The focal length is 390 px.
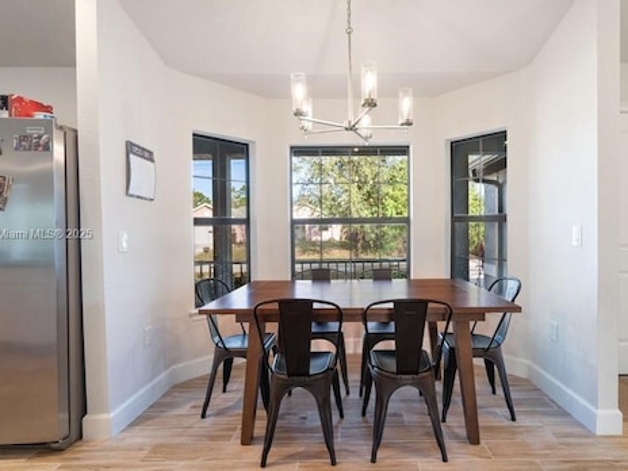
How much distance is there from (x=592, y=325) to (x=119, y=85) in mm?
3191

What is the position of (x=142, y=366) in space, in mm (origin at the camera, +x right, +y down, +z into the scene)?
(-1134, 877, 2738)

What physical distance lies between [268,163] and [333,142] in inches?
25.4

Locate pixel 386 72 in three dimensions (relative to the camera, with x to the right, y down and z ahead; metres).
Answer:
(0.59, -1.31, 3.07)

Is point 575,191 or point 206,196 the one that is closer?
point 575,191

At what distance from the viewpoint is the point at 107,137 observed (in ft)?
7.86

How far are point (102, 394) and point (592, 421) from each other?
2.84m

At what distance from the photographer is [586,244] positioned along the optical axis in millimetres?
2164

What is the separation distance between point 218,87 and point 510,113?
2488mm

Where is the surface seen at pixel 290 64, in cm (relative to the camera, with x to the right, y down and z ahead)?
(-17, -134, 306)

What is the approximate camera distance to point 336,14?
254 cm

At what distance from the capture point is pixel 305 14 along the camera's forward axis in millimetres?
2567

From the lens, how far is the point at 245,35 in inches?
111

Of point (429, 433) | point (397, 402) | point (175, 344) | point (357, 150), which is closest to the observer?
point (429, 433)

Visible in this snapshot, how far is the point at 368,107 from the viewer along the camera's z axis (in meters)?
1.97

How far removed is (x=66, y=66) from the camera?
10.8 ft

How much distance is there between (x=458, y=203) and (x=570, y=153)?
51.1 inches

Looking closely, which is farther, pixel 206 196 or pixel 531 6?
pixel 206 196

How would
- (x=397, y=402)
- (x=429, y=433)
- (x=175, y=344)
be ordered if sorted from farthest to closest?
(x=175, y=344)
(x=397, y=402)
(x=429, y=433)

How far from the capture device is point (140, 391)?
2.68 m

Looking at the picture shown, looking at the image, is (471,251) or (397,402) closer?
(397,402)

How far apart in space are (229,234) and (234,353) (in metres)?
1.44

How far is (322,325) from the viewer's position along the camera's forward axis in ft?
9.55
